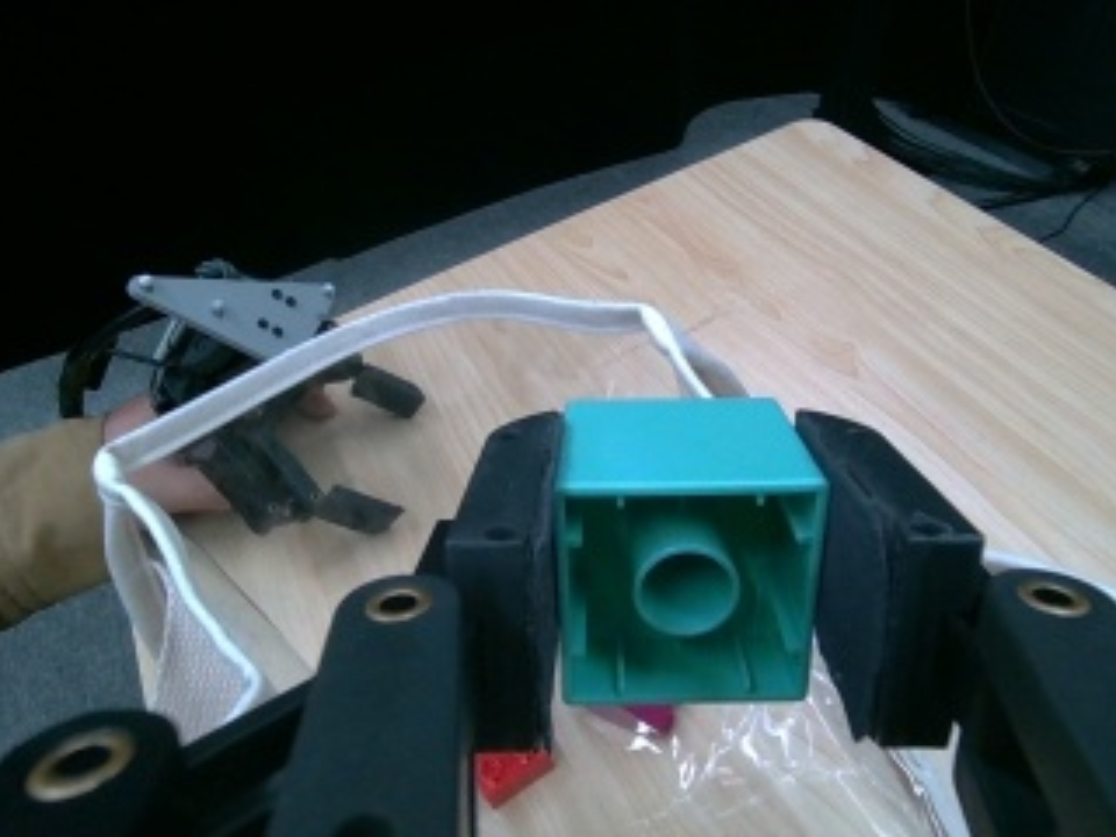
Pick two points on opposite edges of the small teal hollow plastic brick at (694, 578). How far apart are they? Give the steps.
Real span ≈ 4.1 cm
Edge pixels: (694, 399), (694, 699)
Span in the image = 699 − 399 = 300 px
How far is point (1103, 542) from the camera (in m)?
0.37
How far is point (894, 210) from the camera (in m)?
0.55
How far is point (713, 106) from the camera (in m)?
1.55
